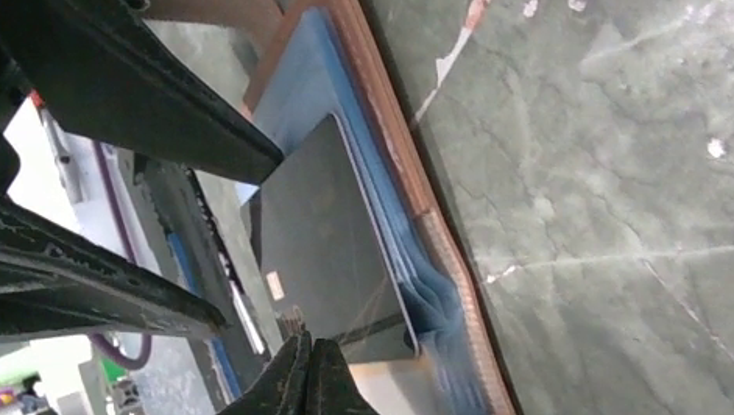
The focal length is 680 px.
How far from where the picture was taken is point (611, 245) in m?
0.103

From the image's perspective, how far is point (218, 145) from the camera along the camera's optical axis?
18.1 cm

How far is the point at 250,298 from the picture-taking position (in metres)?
0.276

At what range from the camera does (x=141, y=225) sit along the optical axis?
0.421 meters

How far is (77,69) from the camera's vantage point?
0.173 m

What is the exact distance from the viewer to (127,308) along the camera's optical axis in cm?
15.7

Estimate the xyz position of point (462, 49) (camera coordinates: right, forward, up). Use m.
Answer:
(0.017, 0.123, 0.028)

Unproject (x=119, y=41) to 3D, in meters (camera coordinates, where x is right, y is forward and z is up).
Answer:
(-0.059, 0.162, 0.039)

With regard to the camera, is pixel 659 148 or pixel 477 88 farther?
pixel 477 88

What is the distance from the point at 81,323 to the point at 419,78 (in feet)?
0.335

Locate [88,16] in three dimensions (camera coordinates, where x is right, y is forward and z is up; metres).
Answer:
(-0.065, 0.158, 0.044)

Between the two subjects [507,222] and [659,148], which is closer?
[659,148]

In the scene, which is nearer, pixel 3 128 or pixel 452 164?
pixel 452 164

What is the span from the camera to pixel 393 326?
149 mm

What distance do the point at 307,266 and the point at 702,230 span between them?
0.359ft

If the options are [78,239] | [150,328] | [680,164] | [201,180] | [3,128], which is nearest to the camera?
[680,164]

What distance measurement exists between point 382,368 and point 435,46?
0.245 ft

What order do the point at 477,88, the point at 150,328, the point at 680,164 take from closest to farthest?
the point at 680,164
the point at 477,88
the point at 150,328

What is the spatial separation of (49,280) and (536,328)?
10.5 centimetres

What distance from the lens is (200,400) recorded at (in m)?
0.406

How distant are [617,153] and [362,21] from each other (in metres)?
0.066

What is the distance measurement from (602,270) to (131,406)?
2.361 feet

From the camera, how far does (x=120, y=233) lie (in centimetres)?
47.5
